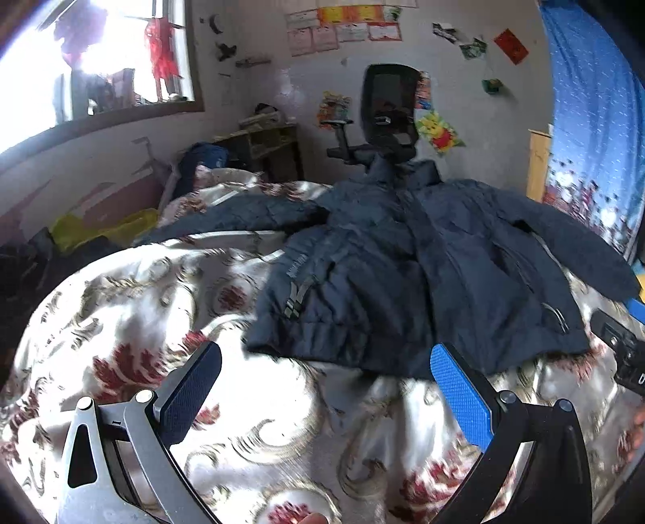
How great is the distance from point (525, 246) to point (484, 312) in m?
0.224

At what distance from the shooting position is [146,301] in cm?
22.5

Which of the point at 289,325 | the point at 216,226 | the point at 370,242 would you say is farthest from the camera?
the point at 216,226

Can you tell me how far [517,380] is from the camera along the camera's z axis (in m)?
0.196

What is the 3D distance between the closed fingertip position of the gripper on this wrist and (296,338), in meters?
0.080

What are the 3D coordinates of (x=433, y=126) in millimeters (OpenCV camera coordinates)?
(919, -1214, 1681)

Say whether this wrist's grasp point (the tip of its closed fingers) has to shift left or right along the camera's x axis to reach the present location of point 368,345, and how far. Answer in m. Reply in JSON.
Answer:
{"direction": "right", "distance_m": 0.041}

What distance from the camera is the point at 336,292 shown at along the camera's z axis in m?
0.235

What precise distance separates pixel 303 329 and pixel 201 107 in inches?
60.22

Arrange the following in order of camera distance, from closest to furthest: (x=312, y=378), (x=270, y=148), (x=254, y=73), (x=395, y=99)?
(x=312, y=378), (x=395, y=99), (x=270, y=148), (x=254, y=73)

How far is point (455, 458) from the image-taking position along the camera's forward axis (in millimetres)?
143

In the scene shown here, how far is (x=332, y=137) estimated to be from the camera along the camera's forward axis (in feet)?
6.126

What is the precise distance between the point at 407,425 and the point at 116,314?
324 millimetres

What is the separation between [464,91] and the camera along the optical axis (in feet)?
4.679

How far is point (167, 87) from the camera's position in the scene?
848 millimetres

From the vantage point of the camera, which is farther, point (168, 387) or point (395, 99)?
point (395, 99)

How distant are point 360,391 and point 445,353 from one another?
0.432 ft

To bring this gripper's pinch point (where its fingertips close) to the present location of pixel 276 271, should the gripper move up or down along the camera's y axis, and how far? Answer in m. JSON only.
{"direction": "up", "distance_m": 0.034}

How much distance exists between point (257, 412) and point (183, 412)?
0.314 feet

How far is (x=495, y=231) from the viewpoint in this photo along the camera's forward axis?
1.204 ft

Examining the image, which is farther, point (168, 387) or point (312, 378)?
point (312, 378)

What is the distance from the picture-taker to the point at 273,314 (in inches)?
8.33

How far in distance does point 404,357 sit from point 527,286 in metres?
0.230

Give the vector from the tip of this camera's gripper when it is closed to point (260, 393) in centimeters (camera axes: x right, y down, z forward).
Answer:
(-4.6, 5.4, 3.0)

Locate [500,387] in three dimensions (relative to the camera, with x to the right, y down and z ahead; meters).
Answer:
(0.185, 0.123, 0.189)

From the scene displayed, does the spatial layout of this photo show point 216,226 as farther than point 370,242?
Yes

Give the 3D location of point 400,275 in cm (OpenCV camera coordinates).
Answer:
(8.6, 0.5, 27.1)
